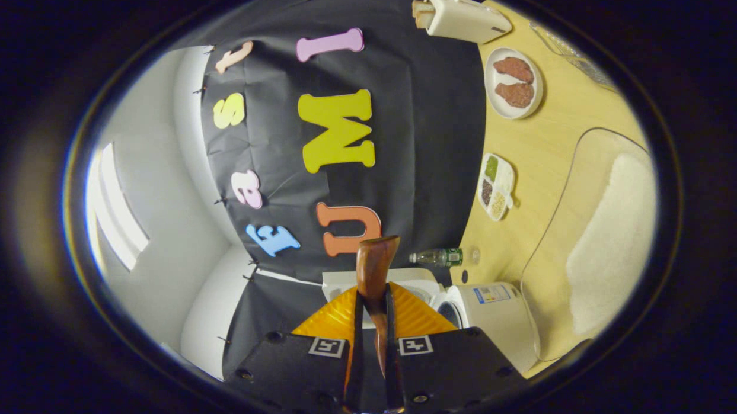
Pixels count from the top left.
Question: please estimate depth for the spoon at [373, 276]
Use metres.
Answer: 0.113 metres

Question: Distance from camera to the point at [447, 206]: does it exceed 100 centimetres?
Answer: nope

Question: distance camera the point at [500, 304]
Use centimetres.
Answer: 20.7 centimetres

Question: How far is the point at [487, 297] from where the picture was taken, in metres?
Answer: 0.228 metres

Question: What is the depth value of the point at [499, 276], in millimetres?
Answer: 347 millimetres

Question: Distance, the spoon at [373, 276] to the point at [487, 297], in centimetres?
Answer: 24.7 centimetres

